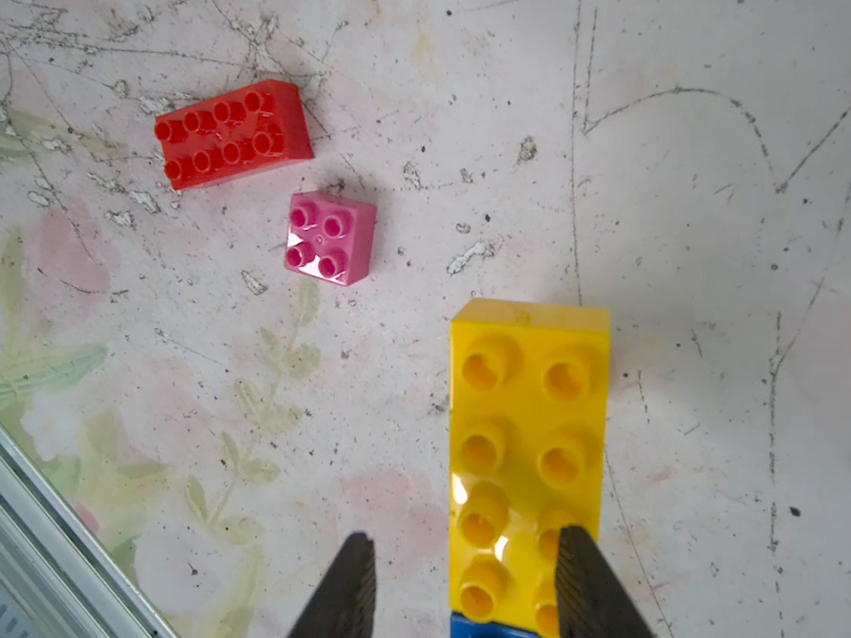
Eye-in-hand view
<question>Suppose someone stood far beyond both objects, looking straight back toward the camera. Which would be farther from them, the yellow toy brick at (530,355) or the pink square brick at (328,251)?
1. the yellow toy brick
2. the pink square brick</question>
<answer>1</answer>
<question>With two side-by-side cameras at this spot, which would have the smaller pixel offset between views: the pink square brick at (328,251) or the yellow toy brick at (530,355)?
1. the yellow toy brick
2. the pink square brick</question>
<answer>2</answer>
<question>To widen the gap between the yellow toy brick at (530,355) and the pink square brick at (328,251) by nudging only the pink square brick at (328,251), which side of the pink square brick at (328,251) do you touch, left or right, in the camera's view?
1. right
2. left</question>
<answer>1</answer>
